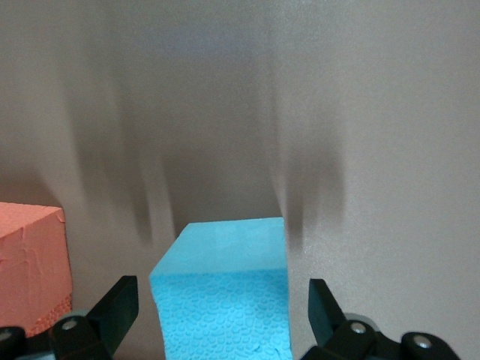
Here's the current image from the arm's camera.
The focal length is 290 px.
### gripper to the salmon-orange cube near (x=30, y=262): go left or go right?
left

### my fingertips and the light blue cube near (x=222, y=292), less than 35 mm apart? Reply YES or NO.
NO

